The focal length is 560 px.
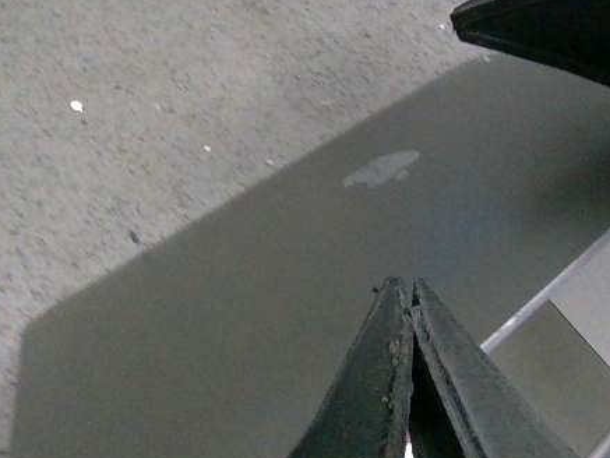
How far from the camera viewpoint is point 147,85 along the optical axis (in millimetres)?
336

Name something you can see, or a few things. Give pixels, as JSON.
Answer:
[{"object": "apple logo", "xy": [380, 171]}]

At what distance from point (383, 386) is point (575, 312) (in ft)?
0.878

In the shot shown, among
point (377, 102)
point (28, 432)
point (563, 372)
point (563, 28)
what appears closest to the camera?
point (563, 28)

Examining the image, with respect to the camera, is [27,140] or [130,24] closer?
[27,140]

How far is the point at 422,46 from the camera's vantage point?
374mm

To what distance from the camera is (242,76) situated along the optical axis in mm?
346

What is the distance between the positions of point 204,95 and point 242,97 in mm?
22

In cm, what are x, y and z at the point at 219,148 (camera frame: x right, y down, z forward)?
(-4.9, -4.7, 32.3)

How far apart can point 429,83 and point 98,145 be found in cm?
20.7

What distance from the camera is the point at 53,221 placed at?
0.967ft

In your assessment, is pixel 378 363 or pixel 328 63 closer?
pixel 378 363

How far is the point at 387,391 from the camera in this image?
7.1 centimetres

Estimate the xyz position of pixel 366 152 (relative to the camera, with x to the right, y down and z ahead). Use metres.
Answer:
(0.037, -0.046, 0.329)

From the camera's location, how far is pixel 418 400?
0.083 metres

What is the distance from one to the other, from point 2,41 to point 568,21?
0.327 metres

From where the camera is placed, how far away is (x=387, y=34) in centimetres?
37.5

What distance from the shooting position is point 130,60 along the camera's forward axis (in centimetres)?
34.2
